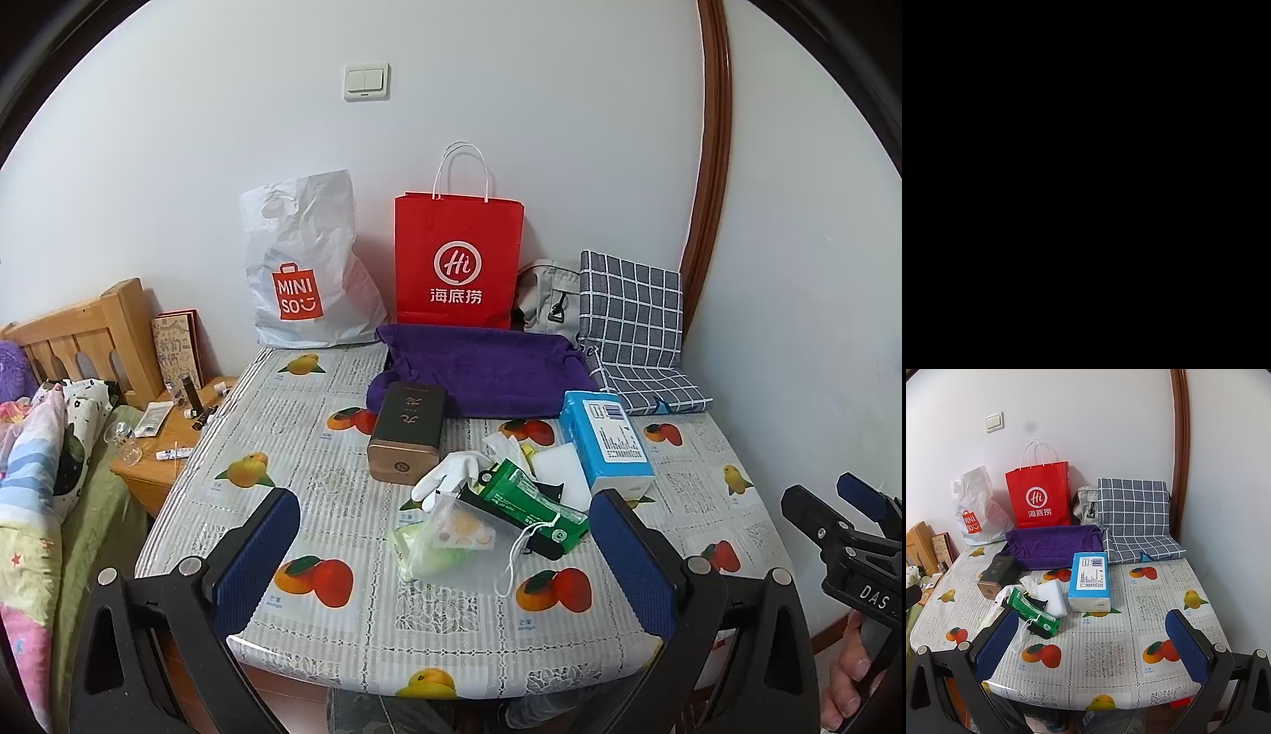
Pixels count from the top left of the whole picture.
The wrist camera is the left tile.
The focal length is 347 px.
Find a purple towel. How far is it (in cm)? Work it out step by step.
Position in the image: (484, 370)
Opposite edges: (385, 368), (592, 380)
Size in pixels = sqrt((592 - 385)^2 + (380 - 368)^2) = 207 px
True size: about 35.0 cm
Depth = focal length * true size / size in pixels = 347 * 35.0 / 207 = 58.7 cm
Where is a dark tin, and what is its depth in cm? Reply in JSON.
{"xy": [407, 433], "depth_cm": 38.6}
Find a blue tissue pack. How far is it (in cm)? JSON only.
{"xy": [609, 447], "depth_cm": 39.0}
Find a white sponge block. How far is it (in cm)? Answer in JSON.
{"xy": [558, 471], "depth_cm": 35.8}
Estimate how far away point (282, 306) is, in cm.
54.8
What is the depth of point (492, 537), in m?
0.333
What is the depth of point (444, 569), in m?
0.317
